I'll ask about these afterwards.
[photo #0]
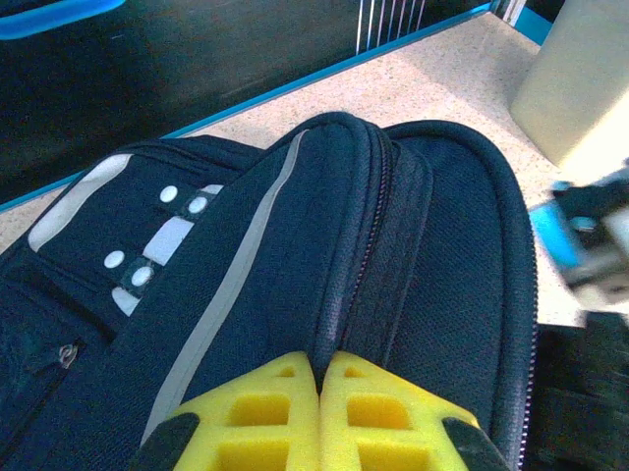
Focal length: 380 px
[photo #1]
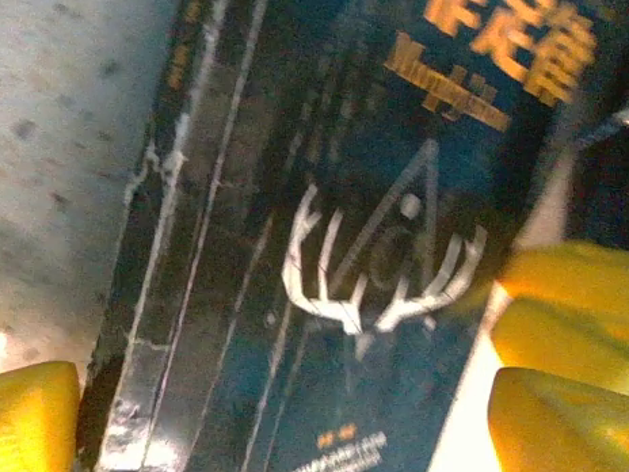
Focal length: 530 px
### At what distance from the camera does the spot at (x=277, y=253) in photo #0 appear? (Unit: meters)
Depth: 0.124 m.

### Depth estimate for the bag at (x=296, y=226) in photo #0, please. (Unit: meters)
The camera is 0.121 m from the bag at (x=296, y=226) in photo #0.

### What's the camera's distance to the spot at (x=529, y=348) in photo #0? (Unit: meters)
I'd say 0.087 m.

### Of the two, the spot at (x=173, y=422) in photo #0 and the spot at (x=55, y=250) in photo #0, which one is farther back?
The spot at (x=55, y=250) in photo #0 sits farther back.

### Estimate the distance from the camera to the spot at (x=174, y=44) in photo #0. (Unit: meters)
Maybe 0.392 m.

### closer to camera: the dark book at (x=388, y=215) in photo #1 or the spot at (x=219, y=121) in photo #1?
The spot at (x=219, y=121) in photo #1 is closer to the camera.

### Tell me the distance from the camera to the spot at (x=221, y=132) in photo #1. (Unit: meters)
Somewhere near 0.087 m.

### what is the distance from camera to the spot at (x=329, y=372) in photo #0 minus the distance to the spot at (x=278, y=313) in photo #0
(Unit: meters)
Roughly -0.031 m.

